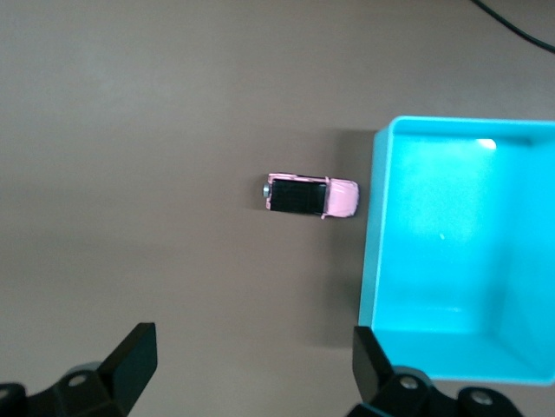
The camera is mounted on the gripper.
point (x=32, y=306) z distance from camera ... 51.8 centimetres
point (x=149, y=213) depth estimate ... 49.4 centimetres
camera range to point (x=18, y=291) ... 51.4 centimetres
distance from camera to point (x=337, y=304) ... 51.1 centimetres
point (x=253, y=68) camera distance ... 46.2 centimetres
